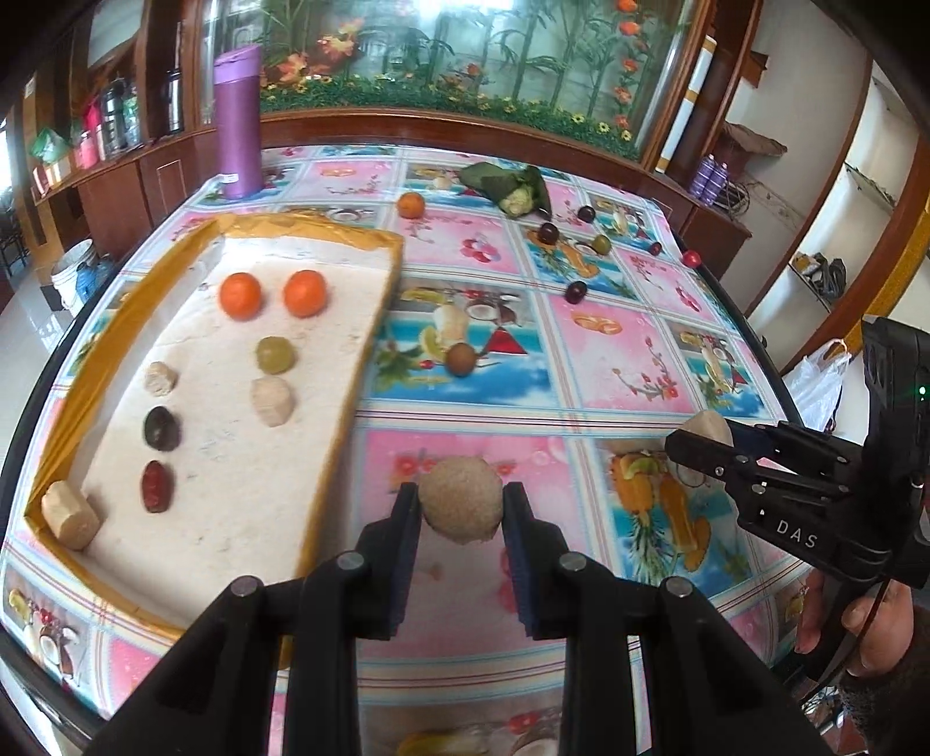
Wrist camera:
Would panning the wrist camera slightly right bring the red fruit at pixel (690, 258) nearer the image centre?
Yes.

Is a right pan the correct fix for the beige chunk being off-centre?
Yes.

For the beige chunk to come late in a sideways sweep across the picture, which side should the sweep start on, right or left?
Left.

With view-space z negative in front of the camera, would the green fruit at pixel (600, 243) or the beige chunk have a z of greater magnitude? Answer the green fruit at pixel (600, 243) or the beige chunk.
The green fruit.

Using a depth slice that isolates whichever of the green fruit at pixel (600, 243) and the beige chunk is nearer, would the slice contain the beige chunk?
Yes.

